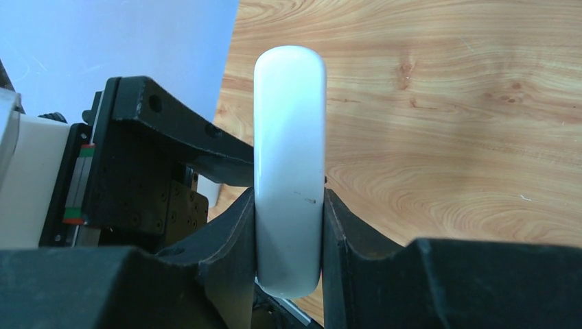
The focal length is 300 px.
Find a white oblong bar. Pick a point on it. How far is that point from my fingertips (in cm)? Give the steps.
Where the fingertips would meet: pixel (276, 198), depth: about 14.9 cm
White oblong bar: pixel (289, 68), depth: about 10.7 cm
Forward = object depth - fingertip depth = 10.7 - 14.9 = -4.2 cm
Right of the fingertips: about 0.7 cm
Down from the fingertips: about -5.2 cm
Distance = sqrt(forward^2 + right^2 + down^2) = sqrt((-4.2)^2 + 0.7^2 + (-5.2)^2) = 6.7 cm
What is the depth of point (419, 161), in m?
0.270
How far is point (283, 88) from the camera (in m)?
0.108
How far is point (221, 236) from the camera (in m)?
0.088
